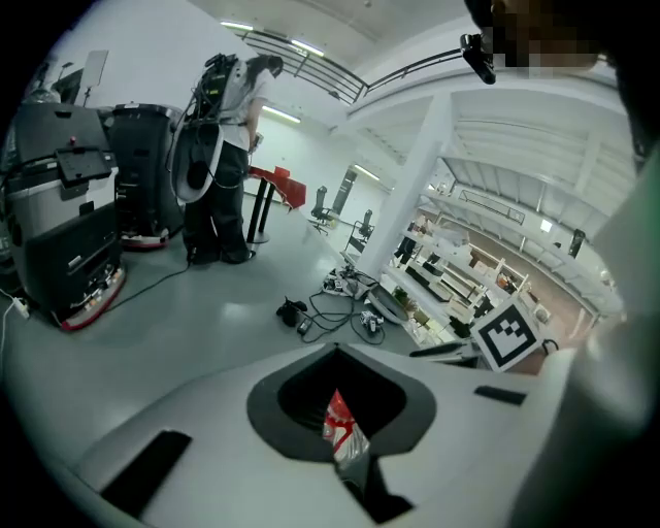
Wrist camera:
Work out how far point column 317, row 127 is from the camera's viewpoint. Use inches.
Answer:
138.3 inches
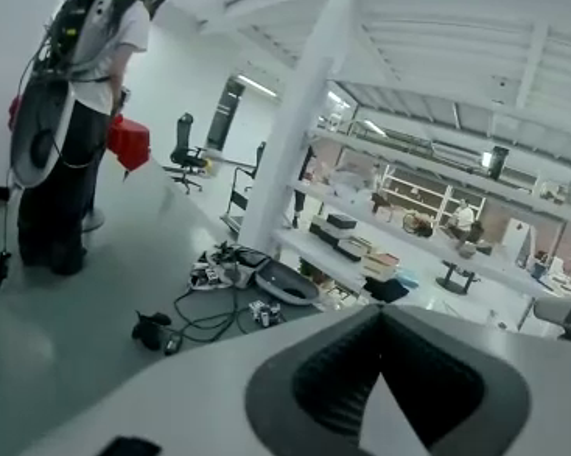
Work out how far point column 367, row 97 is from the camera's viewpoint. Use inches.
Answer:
64.8 inches
